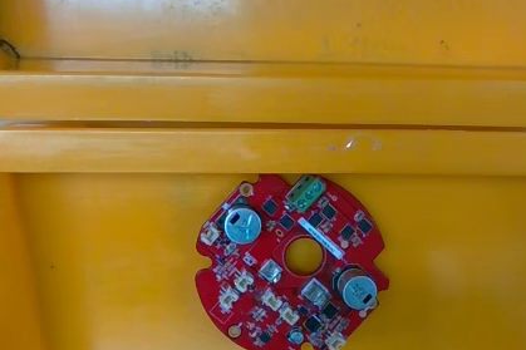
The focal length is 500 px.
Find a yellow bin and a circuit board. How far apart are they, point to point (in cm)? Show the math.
Yellow bin: pixel (448, 48), depth ≈ 21.7 cm
Circuit board: pixel (250, 289), depth ≈ 23.8 cm
Difference in the image plane ≈ 14.1 cm
Depth difference = 23.8 - 21.7 = 2.1 cm
Straight-line distance = √(difference in the image plane² + depth difference²) = √(14.1² + 2.1²) = 14.3 cm
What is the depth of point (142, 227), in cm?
24.0
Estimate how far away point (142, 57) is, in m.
0.216
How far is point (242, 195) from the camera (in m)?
0.232
